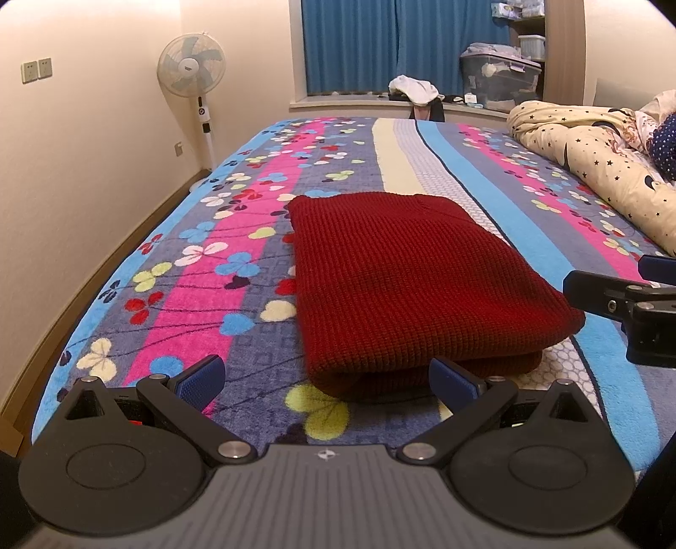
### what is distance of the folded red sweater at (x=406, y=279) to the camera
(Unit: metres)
Approximately 0.270 m.

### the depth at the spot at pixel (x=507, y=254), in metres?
Approximately 0.276 m.

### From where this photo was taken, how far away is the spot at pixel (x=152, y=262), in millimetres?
Approximately 461 mm.

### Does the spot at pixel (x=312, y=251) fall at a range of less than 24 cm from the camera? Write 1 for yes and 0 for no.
0

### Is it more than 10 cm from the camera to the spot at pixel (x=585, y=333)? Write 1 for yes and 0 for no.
1

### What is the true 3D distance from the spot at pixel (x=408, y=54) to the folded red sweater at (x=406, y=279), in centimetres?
They're about 272.7 cm apart.

